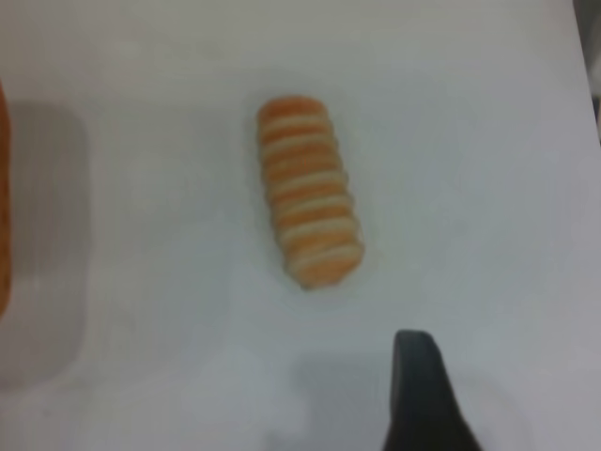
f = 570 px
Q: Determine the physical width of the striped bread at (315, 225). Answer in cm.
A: 6.0cm
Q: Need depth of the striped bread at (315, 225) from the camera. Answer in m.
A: 0.408m
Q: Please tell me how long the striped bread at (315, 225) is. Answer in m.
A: 0.148m
